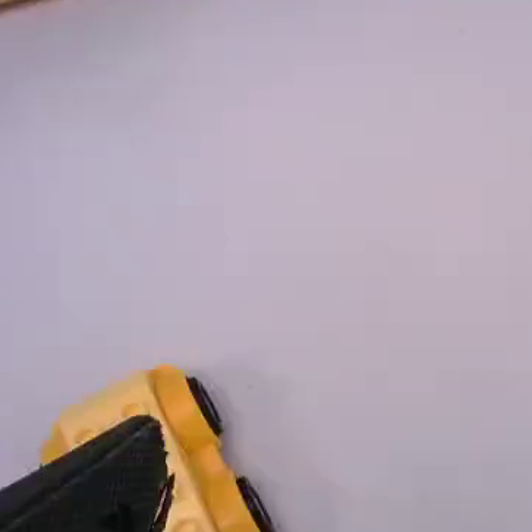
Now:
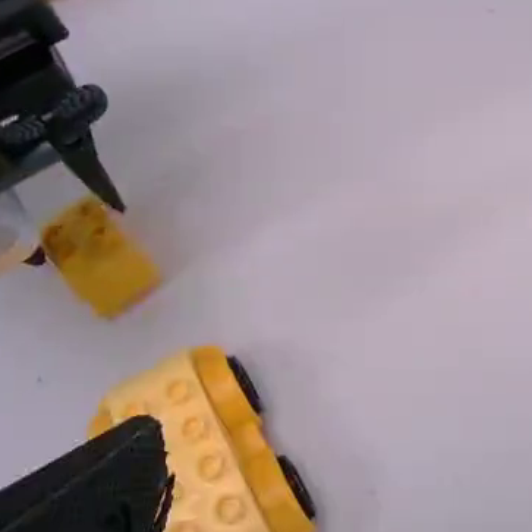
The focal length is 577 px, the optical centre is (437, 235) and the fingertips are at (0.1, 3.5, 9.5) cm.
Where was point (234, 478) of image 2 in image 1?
[191, 502]
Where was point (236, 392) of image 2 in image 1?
[195, 413]
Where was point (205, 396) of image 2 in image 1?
[163, 418]
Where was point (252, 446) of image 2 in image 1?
[211, 468]
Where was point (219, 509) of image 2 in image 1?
out of view
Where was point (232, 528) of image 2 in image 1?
out of view
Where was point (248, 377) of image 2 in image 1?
[208, 398]
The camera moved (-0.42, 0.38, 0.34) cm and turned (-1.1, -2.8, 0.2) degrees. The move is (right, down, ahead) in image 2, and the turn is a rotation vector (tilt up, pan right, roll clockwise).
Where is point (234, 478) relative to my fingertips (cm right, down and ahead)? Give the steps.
Match in image 1: (191, 502)
Lens distortion: small
With the camera's turn undone = (191, 502) rotated by (1.1, 2.8, -0.2) degrees = (226, 485)
Disparity in x = 226 - 234 = -8 px, too small to triangulate
Estimated depth: about 20.3 cm
Right of the camera: about -7.2 cm
Down from the camera: about 8.7 cm
Offset = (right, down, depth) - fingertips = (-7.2, 8.7, 20.3) - (0.1, 3.5, 9.5) = (-7.3, 5.2, 10.8) cm
If I closed now, would that point be between the fingertips? no
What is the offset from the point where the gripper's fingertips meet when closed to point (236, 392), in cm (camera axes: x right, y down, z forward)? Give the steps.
Match in image 1: (195, 413)
Lens distortion: small
With the camera's turn undone = (195, 413) rotated by (1.1, 2.8, -0.2) degrees = (229, 398)
Disparity in x = 229 - 236 = -7 px, too small to triangulate
Estimated depth: about 22.6 cm
Right of the camera = (x - centre x) * depth / focal length = (236 - 437) * 22.6 / 577 = -7.9 cm
Down from the camera = (y - centre y) * depth / focal length = (392 - 235) * 22.6 / 577 = 6.1 cm
Offset = (right, down, depth) - fingertips = (-7.9, 6.1, 22.6) - (0.1, 3.5, 9.5) = (-8.0, 2.6, 13.1) cm
If I closed now, would that point be between the fingertips? no
